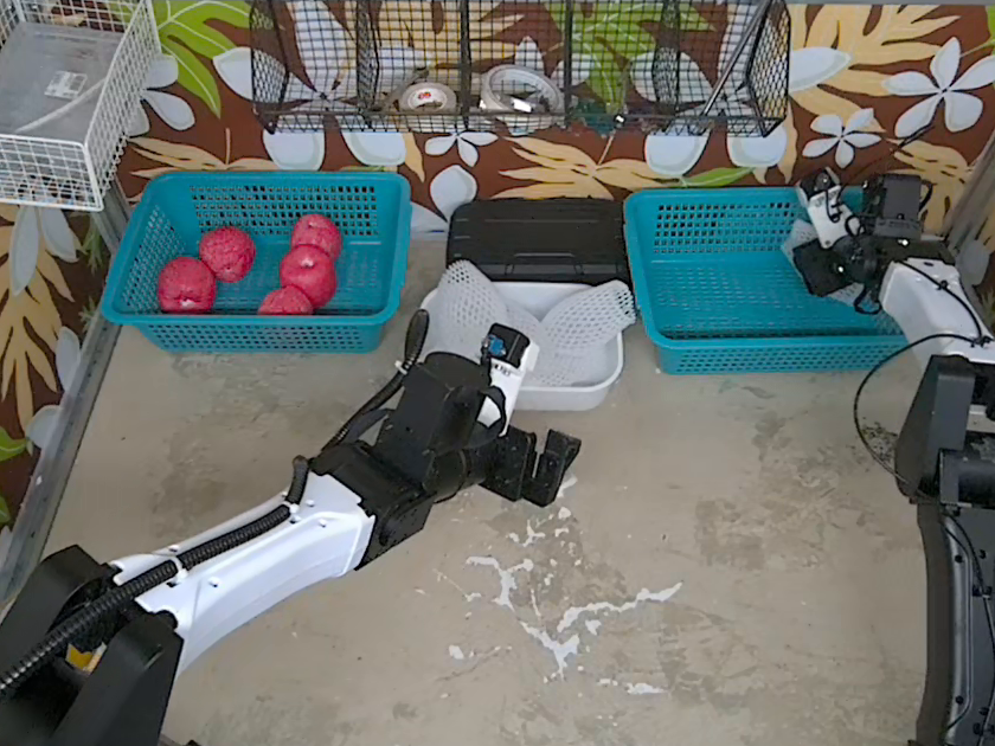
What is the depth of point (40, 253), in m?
1.054
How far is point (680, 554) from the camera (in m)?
0.932
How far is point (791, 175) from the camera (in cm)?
119.1
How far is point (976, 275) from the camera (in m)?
1.235
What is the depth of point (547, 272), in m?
1.113
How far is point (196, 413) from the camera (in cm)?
104.9
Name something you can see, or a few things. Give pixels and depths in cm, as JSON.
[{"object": "white wire basket", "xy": [24, 92], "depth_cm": 86.6}, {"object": "tape roll in wire basket", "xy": [418, 96], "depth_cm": 97.8}, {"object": "white item in wire basket", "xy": [501, 83], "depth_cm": 100.8}]
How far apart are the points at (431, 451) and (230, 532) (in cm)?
17.2
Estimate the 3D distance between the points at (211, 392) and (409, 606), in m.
0.373
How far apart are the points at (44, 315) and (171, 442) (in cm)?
22.9
